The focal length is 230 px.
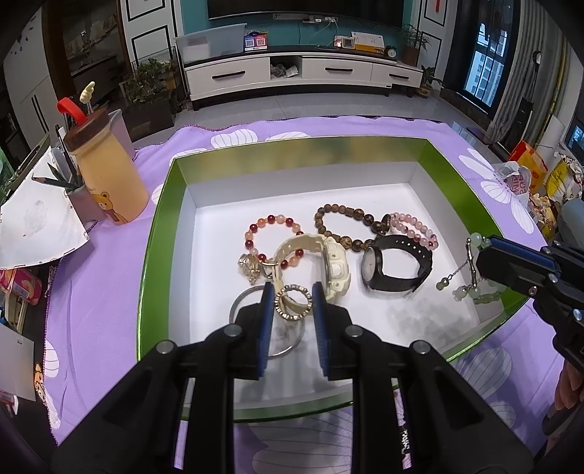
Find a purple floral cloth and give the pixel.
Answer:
(91, 274)

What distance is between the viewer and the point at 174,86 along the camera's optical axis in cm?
126.6

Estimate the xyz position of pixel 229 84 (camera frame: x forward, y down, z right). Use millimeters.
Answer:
(1310, -1047, -447)

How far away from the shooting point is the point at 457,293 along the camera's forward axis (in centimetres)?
9.3

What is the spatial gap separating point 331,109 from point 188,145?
1.340 metres

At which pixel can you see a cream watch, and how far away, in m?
(336, 266), 0.152 m

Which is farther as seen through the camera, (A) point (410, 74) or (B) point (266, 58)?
(A) point (410, 74)

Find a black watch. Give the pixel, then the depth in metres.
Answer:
(398, 266), 0.195 metres

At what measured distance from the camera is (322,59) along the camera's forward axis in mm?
1285

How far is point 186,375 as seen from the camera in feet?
0.204

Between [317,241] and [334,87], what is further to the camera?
[334,87]

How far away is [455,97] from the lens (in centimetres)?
175.9

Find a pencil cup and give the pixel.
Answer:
(82, 201)

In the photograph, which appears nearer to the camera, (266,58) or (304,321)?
(304,321)

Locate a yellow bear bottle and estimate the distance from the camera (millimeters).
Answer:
[110,171], 181 millimeters

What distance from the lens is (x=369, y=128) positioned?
0.358 metres

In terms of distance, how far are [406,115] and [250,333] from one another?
1.888 meters

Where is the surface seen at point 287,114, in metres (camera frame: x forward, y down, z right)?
(1.303, -0.749, -0.031)

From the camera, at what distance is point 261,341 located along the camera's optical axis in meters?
0.077

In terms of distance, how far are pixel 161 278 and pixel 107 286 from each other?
4.79 inches

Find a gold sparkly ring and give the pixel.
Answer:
(293, 308)

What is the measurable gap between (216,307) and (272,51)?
166.2 centimetres

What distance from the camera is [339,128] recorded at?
0.351 meters
